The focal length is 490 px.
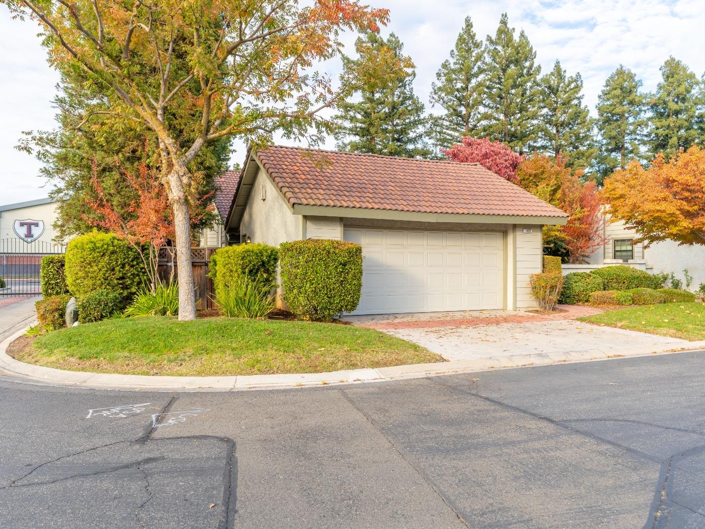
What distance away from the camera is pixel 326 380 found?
6736 mm

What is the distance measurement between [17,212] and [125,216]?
2214 centimetres

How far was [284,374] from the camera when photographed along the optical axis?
697 centimetres

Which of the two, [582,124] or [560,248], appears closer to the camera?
[560,248]

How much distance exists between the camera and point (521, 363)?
25.4ft

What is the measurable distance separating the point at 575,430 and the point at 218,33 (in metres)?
9.59

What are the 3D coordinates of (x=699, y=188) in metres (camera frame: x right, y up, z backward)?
(9.18, 2.00, -12.76)

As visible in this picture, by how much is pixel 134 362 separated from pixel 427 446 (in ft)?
16.1

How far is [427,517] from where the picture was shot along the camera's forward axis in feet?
9.87

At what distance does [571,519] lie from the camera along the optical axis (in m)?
2.95

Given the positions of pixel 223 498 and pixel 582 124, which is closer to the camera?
pixel 223 498

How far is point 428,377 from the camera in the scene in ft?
22.7

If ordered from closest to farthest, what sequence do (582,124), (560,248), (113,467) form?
(113,467)
(560,248)
(582,124)

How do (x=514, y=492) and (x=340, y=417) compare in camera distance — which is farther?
(x=340, y=417)

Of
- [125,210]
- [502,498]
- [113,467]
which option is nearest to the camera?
[502,498]

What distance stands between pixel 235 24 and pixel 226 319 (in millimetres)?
5938

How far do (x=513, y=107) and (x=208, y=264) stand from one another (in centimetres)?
2840

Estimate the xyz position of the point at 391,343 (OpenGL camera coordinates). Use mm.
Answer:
(673, -1363, -8531)

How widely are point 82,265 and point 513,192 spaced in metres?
12.2

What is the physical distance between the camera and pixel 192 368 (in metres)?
7.03

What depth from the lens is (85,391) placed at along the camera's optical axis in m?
6.26

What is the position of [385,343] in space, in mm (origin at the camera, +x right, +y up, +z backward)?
(578, -1356, -8494)

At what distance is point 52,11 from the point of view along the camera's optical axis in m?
9.96
